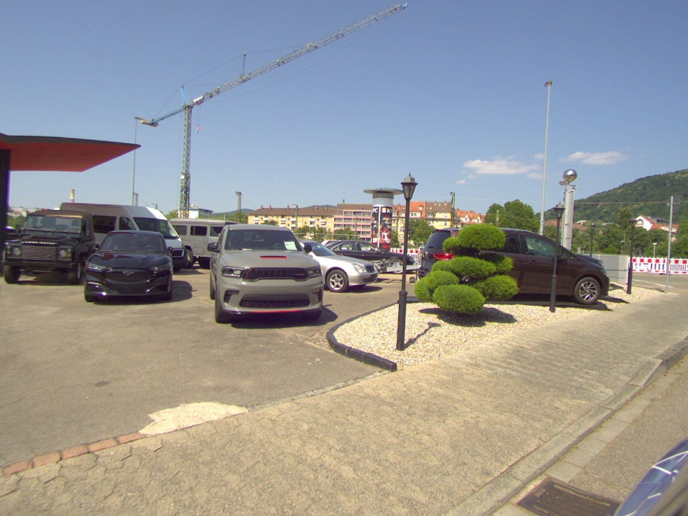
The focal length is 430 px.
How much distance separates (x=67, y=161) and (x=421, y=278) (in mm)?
14882

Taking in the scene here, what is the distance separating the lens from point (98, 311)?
8.30 meters

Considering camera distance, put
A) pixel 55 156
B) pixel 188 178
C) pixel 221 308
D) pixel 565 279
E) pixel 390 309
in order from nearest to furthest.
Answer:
pixel 221 308, pixel 390 309, pixel 565 279, pixel 55 156, pixel 188 178

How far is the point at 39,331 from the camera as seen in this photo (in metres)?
6.18

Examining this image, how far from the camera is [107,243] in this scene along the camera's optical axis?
33.8 feet

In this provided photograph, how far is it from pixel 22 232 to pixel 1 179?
5.63ft

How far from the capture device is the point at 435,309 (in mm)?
8329

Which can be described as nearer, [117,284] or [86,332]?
[86,332]

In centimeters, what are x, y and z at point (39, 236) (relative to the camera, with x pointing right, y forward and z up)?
(-851, 1161, 58)

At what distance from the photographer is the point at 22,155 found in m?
13.7

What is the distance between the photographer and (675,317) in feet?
31.7

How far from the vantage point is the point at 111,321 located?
7073mm

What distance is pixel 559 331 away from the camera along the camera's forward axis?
735 cm

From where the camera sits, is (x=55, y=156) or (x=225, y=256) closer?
(x=225, y=256)

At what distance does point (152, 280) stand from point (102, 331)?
2987 mm

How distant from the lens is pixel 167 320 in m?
7.38

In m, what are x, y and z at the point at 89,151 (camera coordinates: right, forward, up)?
(-8.62, 14.09, 3.46)

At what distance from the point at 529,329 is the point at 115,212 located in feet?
48.5

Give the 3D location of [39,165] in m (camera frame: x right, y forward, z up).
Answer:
(-12.15, 16.54, 3.55)

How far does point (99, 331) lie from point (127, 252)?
3901 millimetres

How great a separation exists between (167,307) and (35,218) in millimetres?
7525

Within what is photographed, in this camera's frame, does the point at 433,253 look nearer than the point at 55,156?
Yes

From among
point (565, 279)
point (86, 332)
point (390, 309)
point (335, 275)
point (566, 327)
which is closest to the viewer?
point (86, 332)
